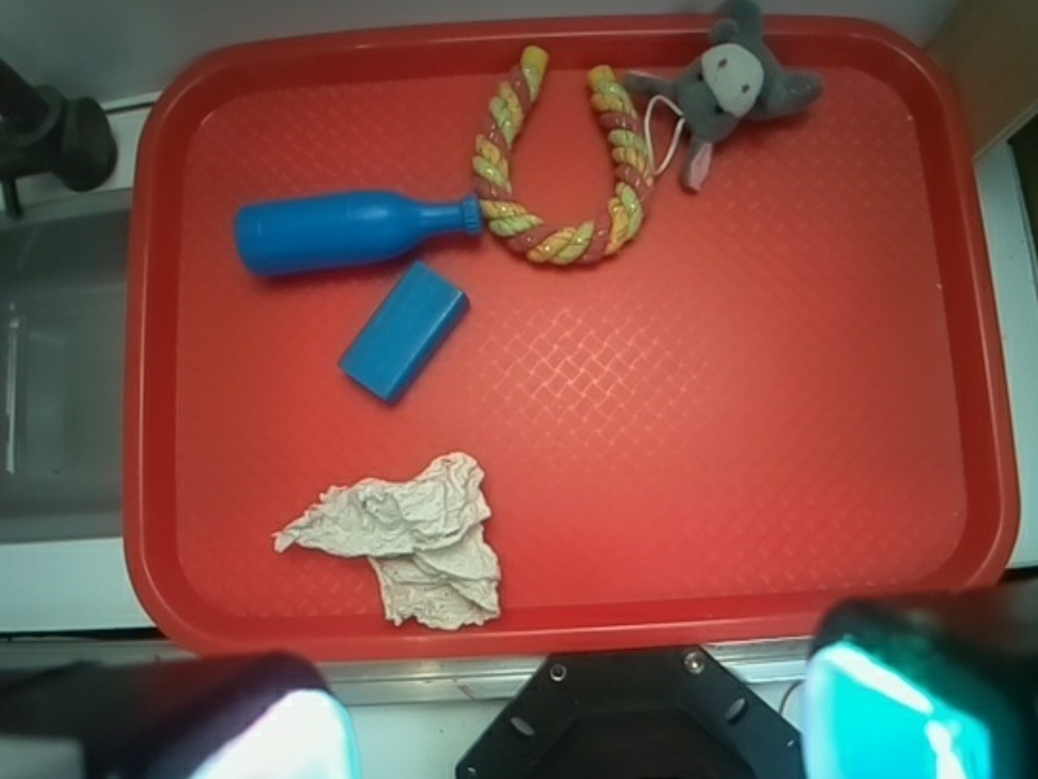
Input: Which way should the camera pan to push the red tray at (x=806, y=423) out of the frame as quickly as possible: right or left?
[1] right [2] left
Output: 2
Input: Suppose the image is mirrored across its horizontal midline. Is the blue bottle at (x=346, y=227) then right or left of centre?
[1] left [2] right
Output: 1
